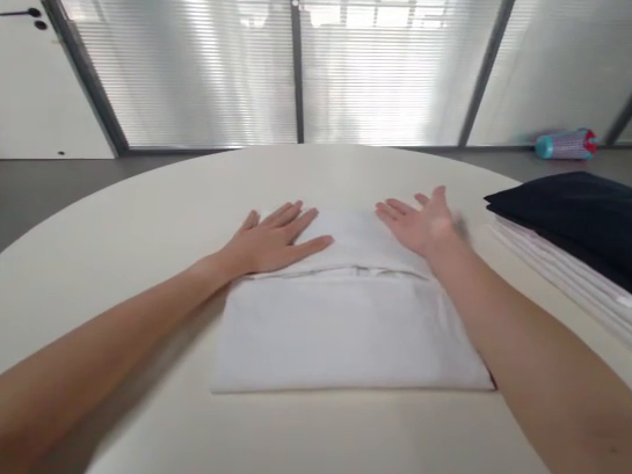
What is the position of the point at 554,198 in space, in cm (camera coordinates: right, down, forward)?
(27.0, -5.7, 39.4)

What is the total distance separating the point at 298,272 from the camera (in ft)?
1.423

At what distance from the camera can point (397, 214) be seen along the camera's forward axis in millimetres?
515

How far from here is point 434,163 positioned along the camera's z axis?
70.7 centimetres

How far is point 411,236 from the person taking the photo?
0.462 meters

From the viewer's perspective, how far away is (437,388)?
1.036 feet

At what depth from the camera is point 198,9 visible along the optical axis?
10.396 ft

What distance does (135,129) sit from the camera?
13.115 ft

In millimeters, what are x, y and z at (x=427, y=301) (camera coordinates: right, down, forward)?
(114, 85, 383)

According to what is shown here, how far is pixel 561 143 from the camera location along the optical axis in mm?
2160

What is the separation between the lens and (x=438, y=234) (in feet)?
1.409

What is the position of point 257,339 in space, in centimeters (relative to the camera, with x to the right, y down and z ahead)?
(-5.1, 11.9, 35.4)
